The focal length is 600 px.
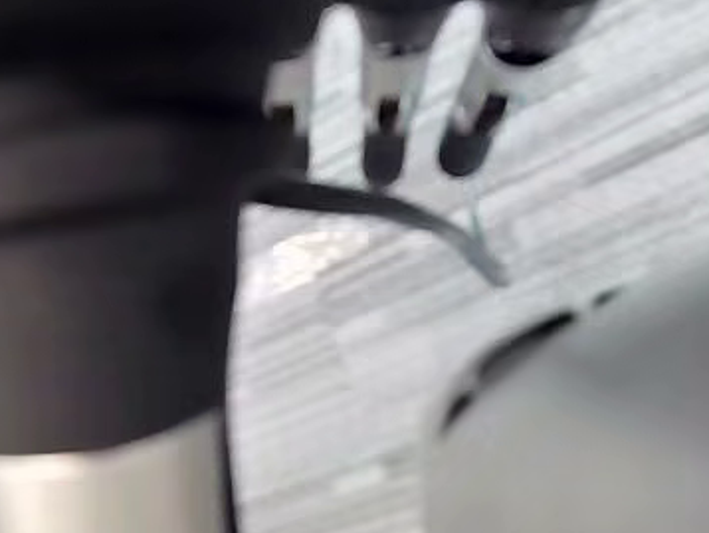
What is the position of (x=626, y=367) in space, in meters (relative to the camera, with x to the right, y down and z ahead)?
(0.034, 0.013, 0.079)

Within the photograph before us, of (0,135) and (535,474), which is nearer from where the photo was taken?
(0,135)

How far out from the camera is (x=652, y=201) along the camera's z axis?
0.488 meters

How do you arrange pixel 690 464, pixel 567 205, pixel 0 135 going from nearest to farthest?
1. pixel 0 135
2. pixel 690 464
3. pixel 567 205

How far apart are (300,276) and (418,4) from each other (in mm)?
471

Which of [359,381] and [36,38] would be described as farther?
[359,381]

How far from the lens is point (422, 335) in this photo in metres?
0.529

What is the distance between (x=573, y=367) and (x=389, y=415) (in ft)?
1.486

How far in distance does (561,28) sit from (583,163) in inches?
15.78

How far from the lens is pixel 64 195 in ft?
0.137

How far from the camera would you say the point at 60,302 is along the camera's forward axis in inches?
1.71

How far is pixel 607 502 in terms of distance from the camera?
6.9 cm

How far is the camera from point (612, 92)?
1.683ft

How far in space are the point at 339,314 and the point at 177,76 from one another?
0.516m

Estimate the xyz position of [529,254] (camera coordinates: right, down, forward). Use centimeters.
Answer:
(14.2, -0.8, 51.1)

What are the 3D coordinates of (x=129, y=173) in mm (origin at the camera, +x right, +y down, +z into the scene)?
(-17, -7, 44)

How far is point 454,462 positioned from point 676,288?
0.057 meters

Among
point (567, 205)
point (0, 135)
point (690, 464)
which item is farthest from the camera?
point (567, 205)

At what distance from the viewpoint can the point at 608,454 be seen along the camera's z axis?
2.82 inches

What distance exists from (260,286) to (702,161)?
15.02 inches

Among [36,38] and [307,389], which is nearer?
[36,38]

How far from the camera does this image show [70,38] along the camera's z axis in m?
0.041

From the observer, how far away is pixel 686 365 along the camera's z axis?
2.88 inches
